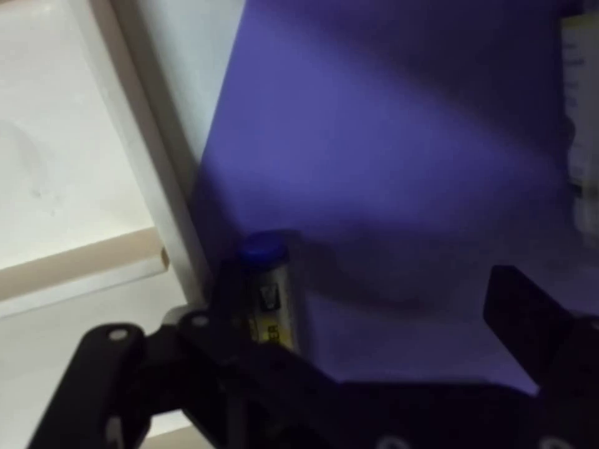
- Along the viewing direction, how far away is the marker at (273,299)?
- I'd say 16.0cm.
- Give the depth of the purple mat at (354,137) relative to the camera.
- About 16.0cm.
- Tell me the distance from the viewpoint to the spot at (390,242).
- Estimated at 17.6cm.
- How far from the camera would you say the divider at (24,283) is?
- Close to 14.8cm.
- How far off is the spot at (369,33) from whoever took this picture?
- Depth: 14.9cm.
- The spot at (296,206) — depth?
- The spot at (296,206) sits about 16.7cm away.
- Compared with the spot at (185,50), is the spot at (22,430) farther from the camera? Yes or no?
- Yes.
